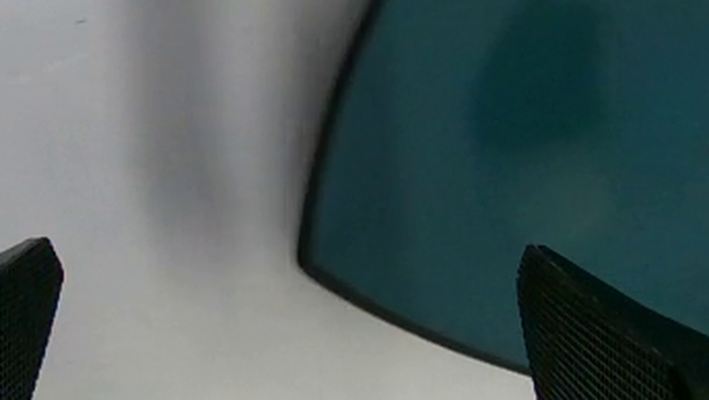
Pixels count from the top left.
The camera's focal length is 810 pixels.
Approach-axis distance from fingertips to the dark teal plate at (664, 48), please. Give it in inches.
3.2 in.
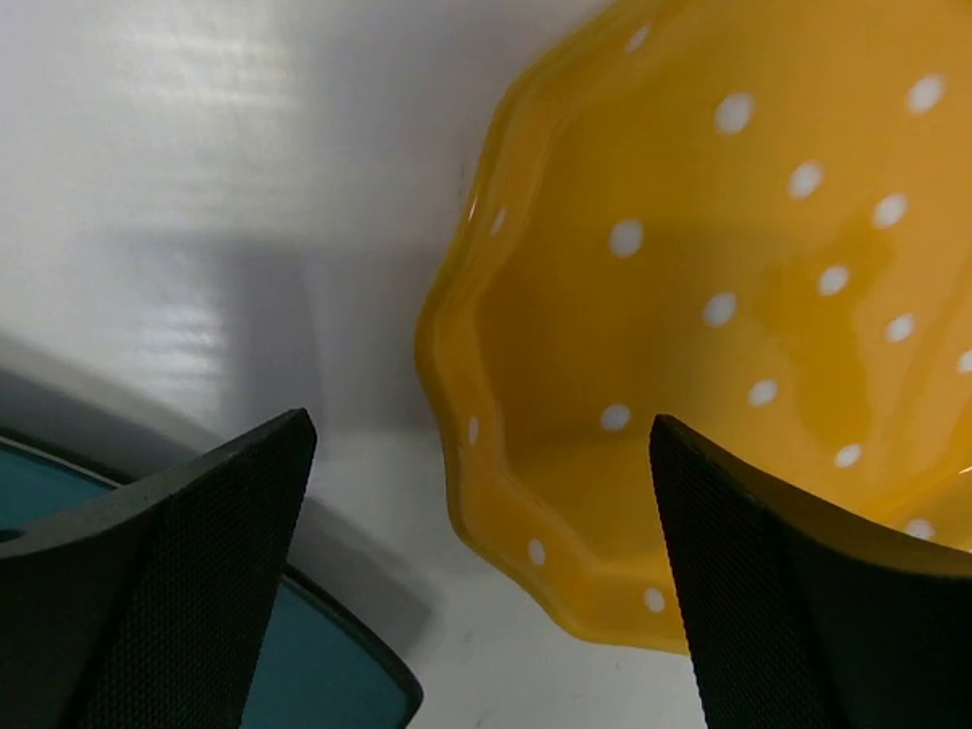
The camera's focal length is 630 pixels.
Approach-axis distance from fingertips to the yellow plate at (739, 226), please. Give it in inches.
1.3 in.
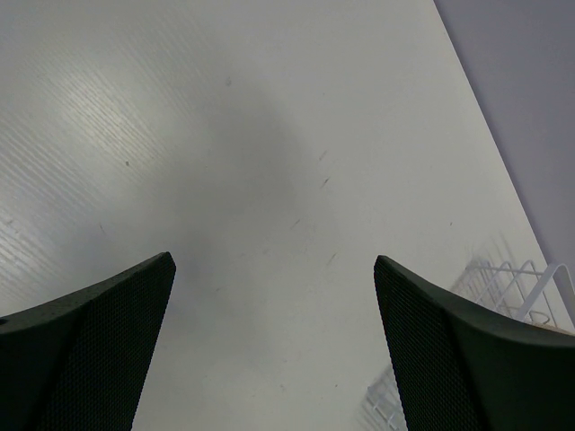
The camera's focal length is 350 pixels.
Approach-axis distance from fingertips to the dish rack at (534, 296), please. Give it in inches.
4.7 in.
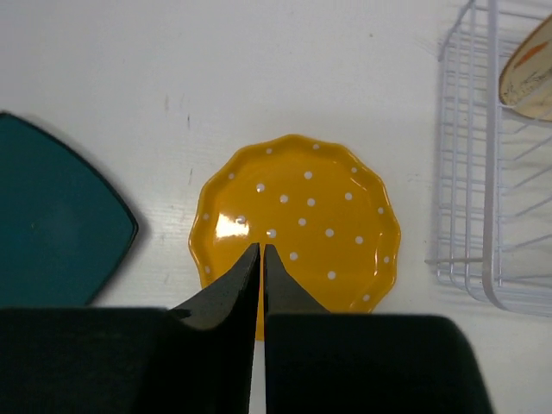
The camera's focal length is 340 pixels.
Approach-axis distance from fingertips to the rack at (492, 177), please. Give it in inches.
3.8 in.
